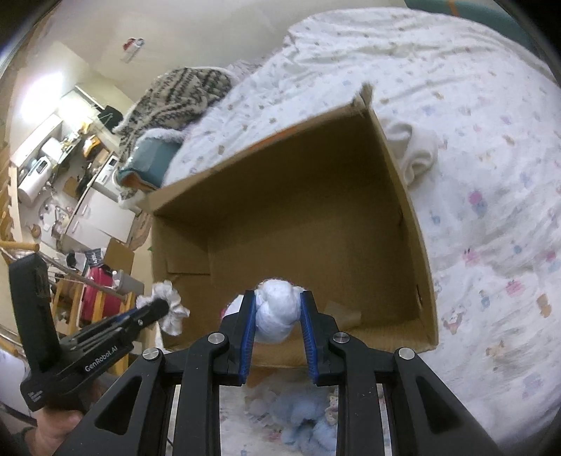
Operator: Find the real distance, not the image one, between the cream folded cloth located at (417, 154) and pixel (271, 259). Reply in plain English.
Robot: A string stretched from the cream folded cloth located at (417, 154) to pixel (271, 259) would measure 8.7 inches.
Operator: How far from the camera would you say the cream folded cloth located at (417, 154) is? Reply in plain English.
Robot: In camera coordinates, the cream folded cloth located at (417, 154) has a depth of 7.6 inches.
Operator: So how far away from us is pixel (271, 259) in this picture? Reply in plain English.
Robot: From the lens, pixel (271, 259) is about 10.7 inches away.
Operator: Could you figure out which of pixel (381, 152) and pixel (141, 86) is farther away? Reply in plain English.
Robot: Between pixel (141, 86) and pixel (381, 152), the one that lies farther from the camera is pixel (141, 86).
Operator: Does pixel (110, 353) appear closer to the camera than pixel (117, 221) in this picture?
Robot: yes
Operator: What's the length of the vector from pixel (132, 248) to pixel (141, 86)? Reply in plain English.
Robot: Going straight from pixel (132, 248) to pixel (141, 86) covers 67.0 inches.
